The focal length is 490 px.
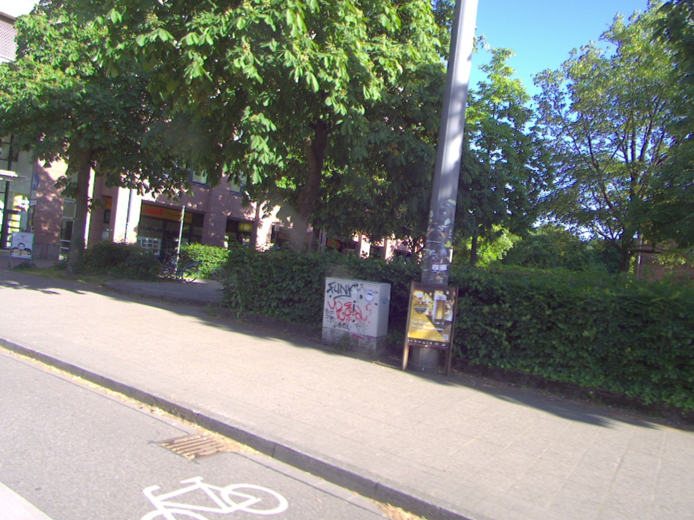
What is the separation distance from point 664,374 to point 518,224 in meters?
13.5

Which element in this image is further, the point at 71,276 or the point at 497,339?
the point at 71,276

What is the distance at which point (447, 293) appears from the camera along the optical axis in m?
6.87

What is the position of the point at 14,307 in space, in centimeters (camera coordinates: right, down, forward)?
(-623, 88, 982)

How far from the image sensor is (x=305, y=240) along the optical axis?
11.1 meters

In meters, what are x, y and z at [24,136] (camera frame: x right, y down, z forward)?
(-10.09, -3.72, 16.64)

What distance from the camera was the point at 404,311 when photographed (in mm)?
8262

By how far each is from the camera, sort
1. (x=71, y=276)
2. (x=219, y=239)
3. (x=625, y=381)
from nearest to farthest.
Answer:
(x=625, y=381) → (x=71, y=276) → (x=219, y=239)

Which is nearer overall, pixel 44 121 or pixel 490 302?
pixel 490 302

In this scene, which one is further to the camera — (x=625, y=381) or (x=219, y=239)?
(x=219, y=239)

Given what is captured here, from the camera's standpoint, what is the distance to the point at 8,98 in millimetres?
14048

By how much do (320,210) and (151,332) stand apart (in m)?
6.50

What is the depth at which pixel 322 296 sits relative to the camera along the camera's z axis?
9259 mm

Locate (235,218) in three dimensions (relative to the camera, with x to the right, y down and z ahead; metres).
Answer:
(-7.56, -2.70, 34.54)

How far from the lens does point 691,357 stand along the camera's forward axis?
5.63m

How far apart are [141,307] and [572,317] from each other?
8.98m

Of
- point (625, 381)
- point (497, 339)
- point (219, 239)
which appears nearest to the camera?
point (625, 381)

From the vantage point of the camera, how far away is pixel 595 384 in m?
6.09

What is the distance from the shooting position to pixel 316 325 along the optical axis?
9084 millimetres

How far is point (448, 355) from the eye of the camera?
6882mm

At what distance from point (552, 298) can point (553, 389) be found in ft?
4.18

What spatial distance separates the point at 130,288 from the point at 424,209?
8.44 m

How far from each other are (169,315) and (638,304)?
8.62 meters
